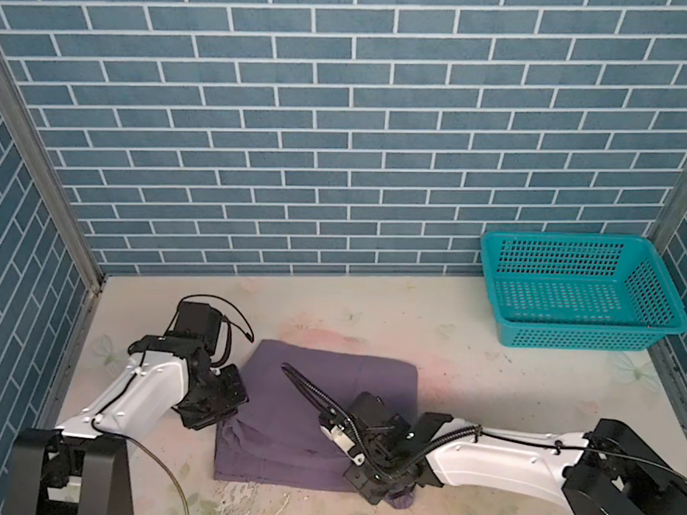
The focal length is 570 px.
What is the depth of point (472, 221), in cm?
116.9
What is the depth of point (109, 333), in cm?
113.5
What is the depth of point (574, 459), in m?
0.518
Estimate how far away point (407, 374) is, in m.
1.071
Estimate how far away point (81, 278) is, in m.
1.231
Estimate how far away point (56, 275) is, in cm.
112.3
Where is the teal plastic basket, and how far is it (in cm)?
(575, 274), 122.8 cm
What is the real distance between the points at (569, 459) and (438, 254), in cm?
75.9
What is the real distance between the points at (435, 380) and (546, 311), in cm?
30.5
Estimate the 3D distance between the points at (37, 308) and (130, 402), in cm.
62.0
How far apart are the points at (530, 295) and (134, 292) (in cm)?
84.6
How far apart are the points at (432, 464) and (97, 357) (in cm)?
74.5
